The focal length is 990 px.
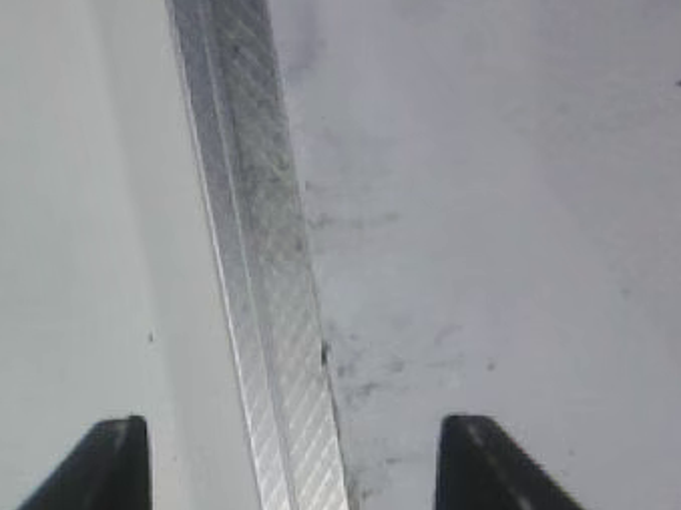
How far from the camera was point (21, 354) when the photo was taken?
0.198 meters

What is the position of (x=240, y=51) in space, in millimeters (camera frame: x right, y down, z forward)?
(-19, -39, 186)

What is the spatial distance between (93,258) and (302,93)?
0.173 feet

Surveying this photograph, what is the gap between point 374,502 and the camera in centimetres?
21.1

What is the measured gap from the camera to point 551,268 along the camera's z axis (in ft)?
0.656

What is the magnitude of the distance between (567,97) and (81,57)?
0.305ft

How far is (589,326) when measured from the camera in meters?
0.204

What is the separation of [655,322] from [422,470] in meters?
0.056

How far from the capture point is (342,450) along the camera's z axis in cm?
20.7

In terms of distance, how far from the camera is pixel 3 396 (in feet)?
0.657

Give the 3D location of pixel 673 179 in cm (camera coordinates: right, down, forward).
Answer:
(6.4, -1.5, 19.7)

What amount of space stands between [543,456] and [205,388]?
0.071 meters

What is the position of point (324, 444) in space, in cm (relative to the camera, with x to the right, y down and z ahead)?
(-0.3, 3.9, 20.7)

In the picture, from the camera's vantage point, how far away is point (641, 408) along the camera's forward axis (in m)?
0.209

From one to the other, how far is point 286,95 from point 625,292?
78 millimetres

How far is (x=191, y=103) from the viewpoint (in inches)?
7.39

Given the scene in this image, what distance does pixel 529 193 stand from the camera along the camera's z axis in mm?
196
